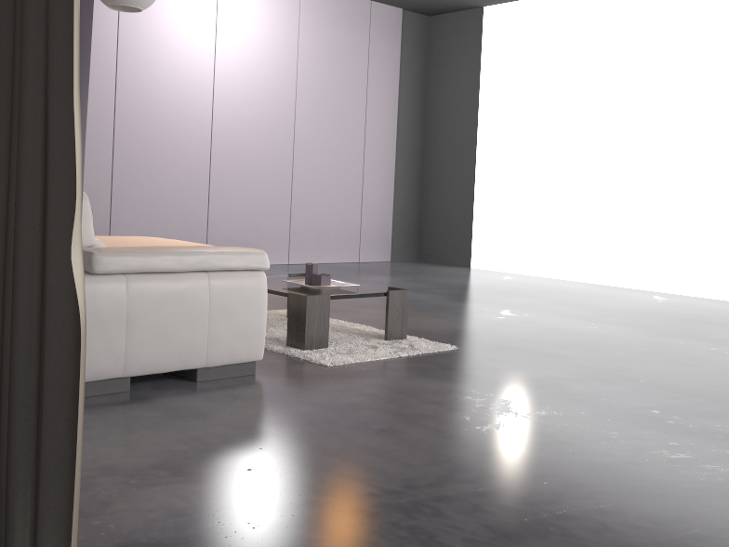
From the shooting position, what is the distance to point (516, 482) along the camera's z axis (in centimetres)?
236

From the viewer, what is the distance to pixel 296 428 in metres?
2.79

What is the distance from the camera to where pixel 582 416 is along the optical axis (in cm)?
311

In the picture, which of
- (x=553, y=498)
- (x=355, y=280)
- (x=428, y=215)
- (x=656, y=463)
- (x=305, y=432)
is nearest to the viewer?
(x=553, y=498)

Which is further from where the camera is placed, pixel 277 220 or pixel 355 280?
pixel 277 220

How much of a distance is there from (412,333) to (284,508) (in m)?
2.74

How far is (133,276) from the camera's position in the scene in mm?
3128

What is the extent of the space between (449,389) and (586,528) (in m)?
1.42

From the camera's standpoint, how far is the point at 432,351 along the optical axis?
13.9 ft

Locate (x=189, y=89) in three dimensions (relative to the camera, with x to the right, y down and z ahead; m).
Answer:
(-1.68, -1.76, 7.83)

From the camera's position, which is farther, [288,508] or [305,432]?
[305,432]

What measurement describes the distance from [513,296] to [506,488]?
15.3ft

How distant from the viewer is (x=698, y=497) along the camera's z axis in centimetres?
230

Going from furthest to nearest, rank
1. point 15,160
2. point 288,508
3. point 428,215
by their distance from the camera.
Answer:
point 428,215 → point 288,508 → point 15,160

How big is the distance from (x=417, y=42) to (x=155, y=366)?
740 cm

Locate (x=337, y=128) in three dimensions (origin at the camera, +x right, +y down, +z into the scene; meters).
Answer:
(-0.29, -1.61, 9.07)

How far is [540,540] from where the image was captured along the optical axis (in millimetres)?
1972

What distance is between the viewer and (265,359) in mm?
3881

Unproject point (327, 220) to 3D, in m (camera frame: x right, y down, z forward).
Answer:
(-0.41, -0.59, 9.11)

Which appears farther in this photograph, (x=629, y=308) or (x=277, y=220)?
(x=277, y=220)

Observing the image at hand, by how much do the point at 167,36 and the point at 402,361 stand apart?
4.93 meters

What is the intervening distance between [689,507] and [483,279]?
6.00 meters

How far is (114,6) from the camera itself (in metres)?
3.68
